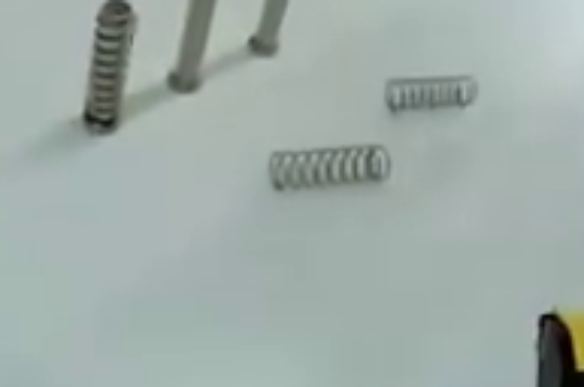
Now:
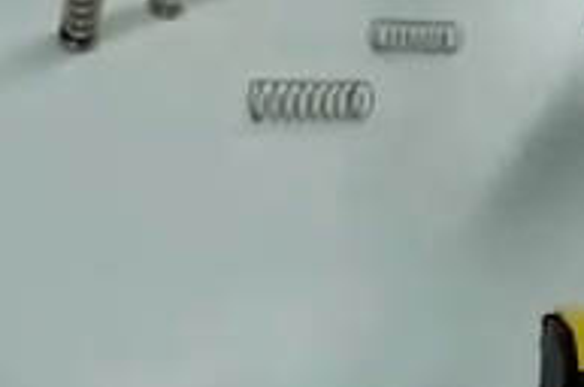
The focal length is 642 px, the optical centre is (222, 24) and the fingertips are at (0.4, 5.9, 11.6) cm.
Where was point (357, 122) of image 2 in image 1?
[377, 185]
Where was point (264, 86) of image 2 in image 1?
[284, 157]
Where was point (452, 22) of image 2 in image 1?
[466, 76]
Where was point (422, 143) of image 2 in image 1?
[439, 199]
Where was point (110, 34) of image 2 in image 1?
[132, 114]
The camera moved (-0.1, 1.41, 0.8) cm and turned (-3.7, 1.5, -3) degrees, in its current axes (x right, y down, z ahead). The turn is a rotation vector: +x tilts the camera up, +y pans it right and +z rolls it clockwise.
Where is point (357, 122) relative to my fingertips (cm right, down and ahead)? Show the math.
Same point in image 1: (377, 185)
Lens distortion: too large to triangulate
Depth ≈ 26.4 cm
Right of the camera ≈ 5.7 cm
Down from the camera ≈ 4.1 cm
From the fingertips = (right, down, depth) - fingertips = (5.7, 4.1, 26.4) - (0.4, 5.9, 11.6) = (5.3, -1.8, 14.8) cm
Would closing now pinch that exact spot? no
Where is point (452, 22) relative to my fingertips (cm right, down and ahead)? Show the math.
Same point in image 1: (466, 76)
Lens distortion: too large to triangulate
Depth ≈ 32.6 cm
Right of the camera ≈ 12.2 cm
Down from the camera ≈ -0.1 cm
From the fingertips = (right, down, depth) - fingertips = (12.2, -0.1, 32.6) - (0.4, 5.9, 11.6) = (11.8, -6.0, 21.0) cm
Would closing now pinch that exact spot? no
